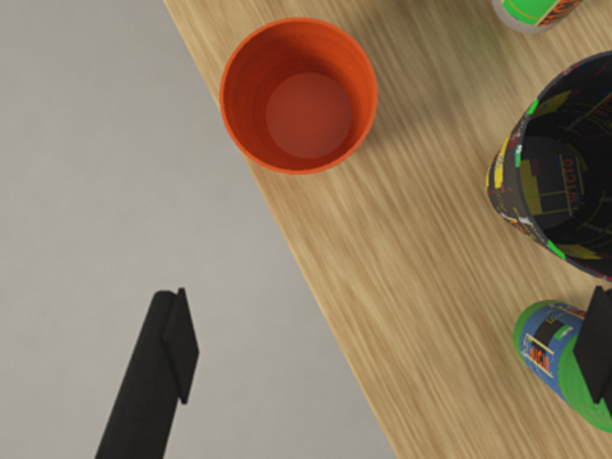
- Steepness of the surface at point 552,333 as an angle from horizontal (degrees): 90
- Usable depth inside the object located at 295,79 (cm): 5.8
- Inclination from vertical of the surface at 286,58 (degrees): 14
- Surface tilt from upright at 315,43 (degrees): 11
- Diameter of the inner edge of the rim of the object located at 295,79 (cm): 7.4
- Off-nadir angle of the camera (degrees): 6
